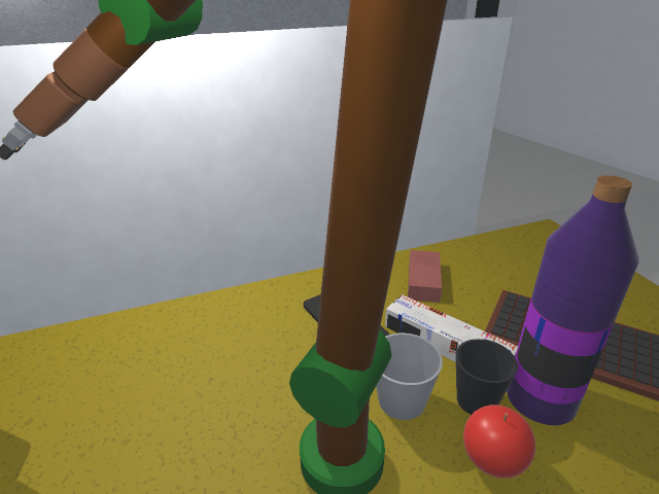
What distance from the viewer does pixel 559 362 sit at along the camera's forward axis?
526 millimetres

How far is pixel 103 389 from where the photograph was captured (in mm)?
636

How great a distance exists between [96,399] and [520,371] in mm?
556

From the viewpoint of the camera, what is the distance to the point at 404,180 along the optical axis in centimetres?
31.8

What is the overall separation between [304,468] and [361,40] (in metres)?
0.437

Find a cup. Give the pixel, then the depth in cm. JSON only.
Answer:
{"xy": [409, 367], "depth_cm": 62.3}

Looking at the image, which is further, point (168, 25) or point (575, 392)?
point (575, 392)

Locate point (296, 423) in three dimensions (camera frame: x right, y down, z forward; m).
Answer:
(-0.042, 0.224, 0.585)

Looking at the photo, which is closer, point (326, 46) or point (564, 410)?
point (564, 410)

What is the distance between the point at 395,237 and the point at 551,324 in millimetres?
271

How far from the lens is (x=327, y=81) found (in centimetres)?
96.7

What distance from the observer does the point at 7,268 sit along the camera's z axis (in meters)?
0.933

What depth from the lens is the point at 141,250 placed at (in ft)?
3.321

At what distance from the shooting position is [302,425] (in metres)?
0.583

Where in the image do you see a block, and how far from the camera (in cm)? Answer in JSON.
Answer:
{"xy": [424, 276], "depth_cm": 80.0}

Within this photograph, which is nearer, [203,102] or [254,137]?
[203,102]

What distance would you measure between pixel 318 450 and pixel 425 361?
0.182 meters

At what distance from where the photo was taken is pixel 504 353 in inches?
23.19

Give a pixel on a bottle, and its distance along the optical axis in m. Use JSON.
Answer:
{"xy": [575, 305], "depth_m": 0.484}

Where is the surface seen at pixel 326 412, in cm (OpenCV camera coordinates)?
(-0.2, 15.6, 43.7)
